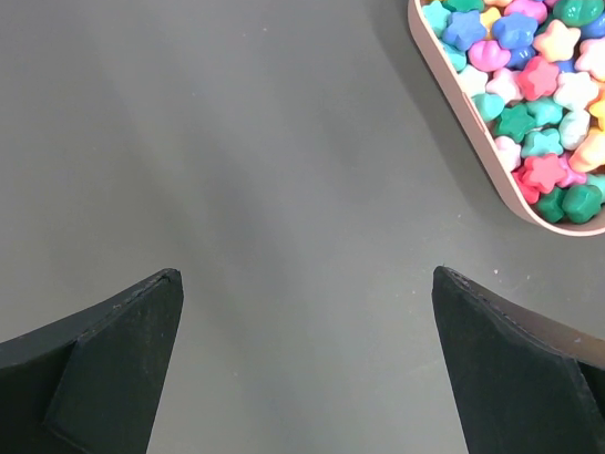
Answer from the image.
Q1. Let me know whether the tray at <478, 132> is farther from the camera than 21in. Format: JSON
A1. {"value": false}

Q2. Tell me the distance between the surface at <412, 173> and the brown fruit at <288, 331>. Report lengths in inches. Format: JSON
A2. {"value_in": null}

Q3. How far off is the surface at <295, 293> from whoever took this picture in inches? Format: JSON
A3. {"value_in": 12.1}

